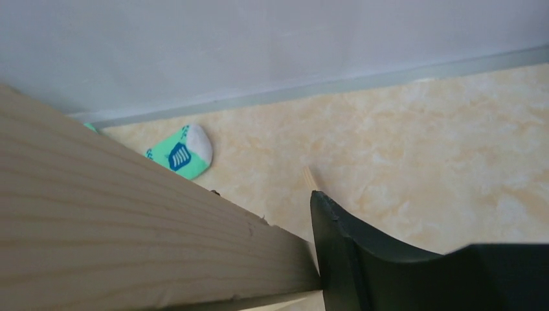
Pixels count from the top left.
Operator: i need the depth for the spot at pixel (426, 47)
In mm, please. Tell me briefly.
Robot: 358 mm, roughly.
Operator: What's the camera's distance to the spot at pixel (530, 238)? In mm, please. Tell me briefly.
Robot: 266 mm or so.
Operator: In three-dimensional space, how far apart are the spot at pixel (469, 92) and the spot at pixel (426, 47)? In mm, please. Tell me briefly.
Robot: Roughly 78 mm in a straight line.
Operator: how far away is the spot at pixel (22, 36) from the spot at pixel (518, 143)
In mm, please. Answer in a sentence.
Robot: That's roughly 670 mm.
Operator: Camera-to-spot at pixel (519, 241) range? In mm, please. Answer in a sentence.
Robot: I'd estimate 268 mm.
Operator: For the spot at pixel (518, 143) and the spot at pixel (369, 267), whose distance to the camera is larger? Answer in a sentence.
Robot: The spot at pixel (518, 143) is farther.
